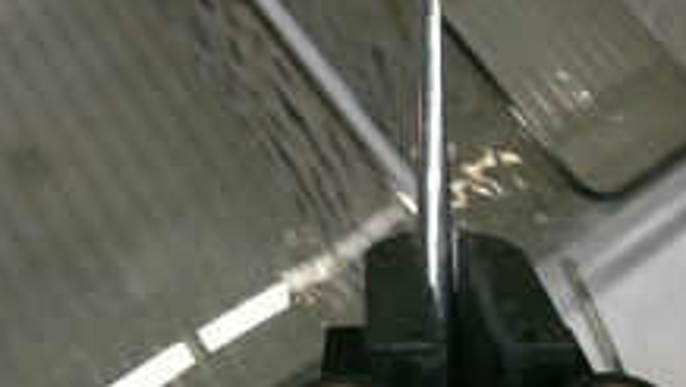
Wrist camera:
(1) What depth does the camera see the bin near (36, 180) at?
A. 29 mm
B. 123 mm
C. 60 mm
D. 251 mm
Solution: D
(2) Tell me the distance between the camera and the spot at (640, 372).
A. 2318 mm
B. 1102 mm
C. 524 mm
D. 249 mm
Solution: D
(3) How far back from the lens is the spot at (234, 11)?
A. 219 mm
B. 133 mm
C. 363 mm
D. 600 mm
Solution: A
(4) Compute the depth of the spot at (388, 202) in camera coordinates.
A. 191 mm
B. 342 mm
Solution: A
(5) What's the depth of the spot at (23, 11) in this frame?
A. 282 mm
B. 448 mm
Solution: A
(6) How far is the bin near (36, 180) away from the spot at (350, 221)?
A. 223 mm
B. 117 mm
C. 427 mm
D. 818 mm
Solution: B
